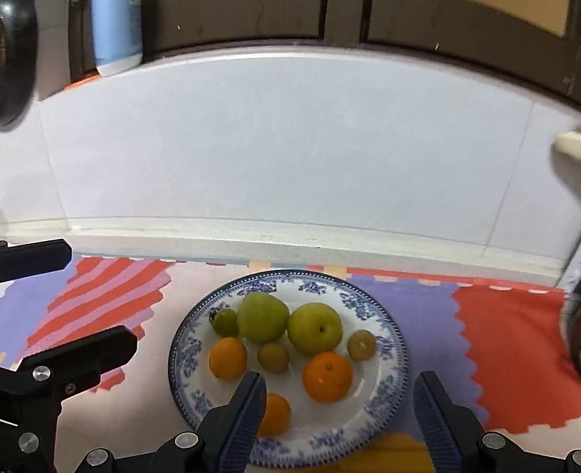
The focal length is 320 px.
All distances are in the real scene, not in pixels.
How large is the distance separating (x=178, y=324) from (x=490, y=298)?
0.358 meters

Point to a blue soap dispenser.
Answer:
(116, 14)

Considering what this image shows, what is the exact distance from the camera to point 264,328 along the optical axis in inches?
10.85

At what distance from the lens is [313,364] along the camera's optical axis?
244 millimetres

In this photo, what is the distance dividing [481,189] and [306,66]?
218mm

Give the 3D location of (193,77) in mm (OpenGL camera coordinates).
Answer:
(-102, 163, -292)

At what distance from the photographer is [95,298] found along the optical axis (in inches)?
13.97

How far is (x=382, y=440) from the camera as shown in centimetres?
21.1

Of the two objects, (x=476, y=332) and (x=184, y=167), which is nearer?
(x=476, y=332)

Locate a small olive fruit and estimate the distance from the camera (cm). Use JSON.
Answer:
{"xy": [362, 345], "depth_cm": 27.0}

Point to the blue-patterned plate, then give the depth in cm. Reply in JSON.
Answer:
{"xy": [390, 329], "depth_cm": 29.4}

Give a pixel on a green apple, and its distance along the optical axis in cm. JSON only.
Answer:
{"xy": [260, 317], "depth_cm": 27.8}

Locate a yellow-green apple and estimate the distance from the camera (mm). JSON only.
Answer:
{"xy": [314, 327], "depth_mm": 263}

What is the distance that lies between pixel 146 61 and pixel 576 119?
0.489 m

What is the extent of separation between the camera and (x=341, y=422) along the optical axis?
0.221 metres

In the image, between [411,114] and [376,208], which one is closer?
[411,114]

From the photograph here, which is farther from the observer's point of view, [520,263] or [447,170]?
[520,263]

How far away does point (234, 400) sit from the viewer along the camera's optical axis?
94 millimetres

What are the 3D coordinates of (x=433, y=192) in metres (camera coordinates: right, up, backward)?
(0.149, 0.050, -0.317)

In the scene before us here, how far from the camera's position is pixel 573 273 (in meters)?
0.283

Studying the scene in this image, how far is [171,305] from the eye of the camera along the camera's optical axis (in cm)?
34.5

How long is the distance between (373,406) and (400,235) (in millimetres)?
195

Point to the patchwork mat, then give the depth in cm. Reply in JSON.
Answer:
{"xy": [508, 345], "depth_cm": 27.8}
